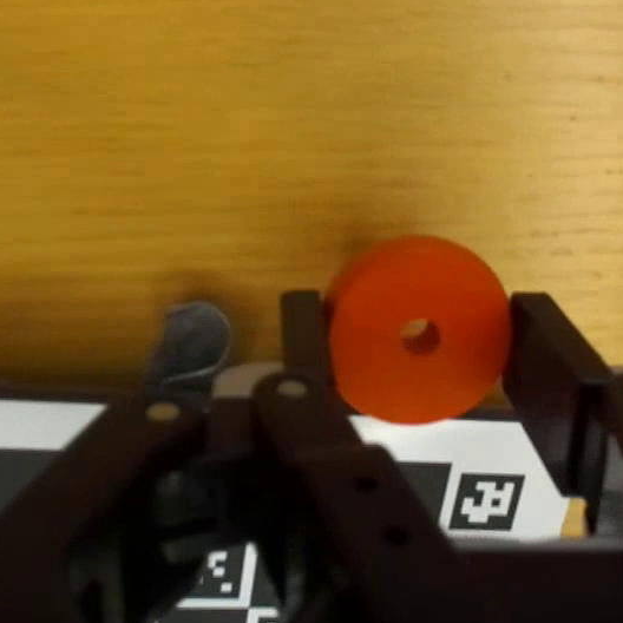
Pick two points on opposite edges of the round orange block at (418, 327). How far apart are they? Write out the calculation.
True size ~ 3.6 cm
Opposite edges: (413, 236), (425, 423)
Size in the image = sqrt((425 - 413)**2 + (423 - 236)**2) = 187 px
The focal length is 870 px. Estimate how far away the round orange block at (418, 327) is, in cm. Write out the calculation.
Distance from the camera = focal length * true size / size in the image = 870 * 3.6 / 187 = 16.7 cm
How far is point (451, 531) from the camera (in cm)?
19.4
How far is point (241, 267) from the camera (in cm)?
19.0
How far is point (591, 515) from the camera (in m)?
0.131
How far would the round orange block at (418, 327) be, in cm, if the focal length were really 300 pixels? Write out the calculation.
Distance from the camera = focal length * true size / size in the image = 300 * 3.6 / 187 = 5.8 cm
